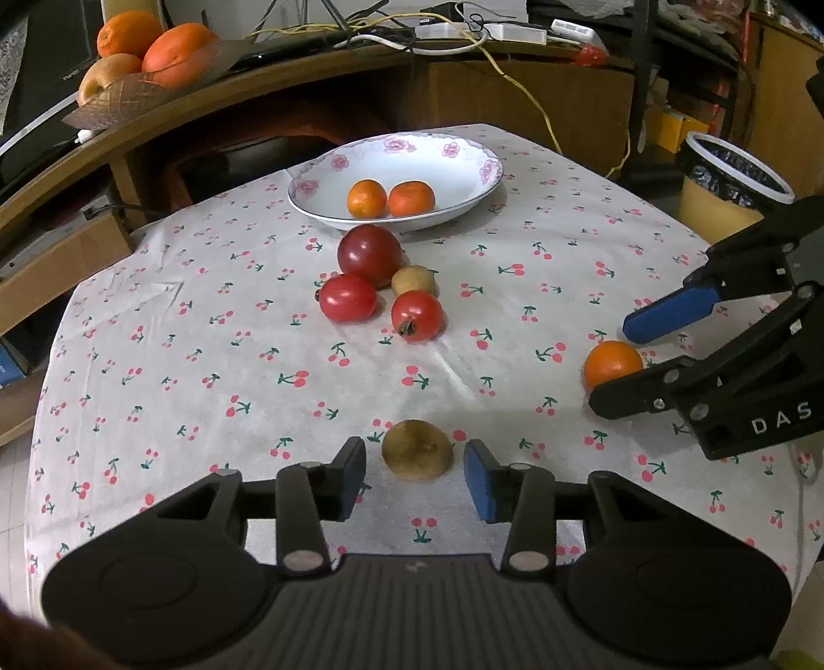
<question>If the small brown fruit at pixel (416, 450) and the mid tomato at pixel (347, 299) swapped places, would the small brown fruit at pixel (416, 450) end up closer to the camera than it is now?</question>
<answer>No</answer>
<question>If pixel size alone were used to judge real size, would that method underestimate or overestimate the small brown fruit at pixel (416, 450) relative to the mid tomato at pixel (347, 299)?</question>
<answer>Overestimate</answer>
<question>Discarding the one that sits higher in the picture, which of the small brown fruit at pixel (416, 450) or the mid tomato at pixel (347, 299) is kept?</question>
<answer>The small brown fruit</answer>
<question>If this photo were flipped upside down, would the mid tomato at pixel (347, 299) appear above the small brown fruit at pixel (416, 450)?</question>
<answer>No</answer>
